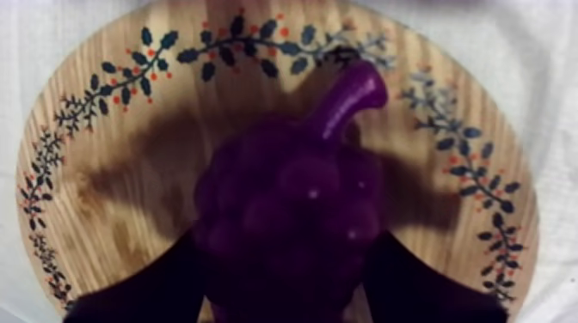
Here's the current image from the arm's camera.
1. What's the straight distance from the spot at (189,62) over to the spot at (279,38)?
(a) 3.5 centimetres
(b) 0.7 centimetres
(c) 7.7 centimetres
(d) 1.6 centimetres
a
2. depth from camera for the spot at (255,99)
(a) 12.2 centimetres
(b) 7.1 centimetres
a
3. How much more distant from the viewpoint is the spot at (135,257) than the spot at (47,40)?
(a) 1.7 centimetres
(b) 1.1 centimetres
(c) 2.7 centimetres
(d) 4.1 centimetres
d
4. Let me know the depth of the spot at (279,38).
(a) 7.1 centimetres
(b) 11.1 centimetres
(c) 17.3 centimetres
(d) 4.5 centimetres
b
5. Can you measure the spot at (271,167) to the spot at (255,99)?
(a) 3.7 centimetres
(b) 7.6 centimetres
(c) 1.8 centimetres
a
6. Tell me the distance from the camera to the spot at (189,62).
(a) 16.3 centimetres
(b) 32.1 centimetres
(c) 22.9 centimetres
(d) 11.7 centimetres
d
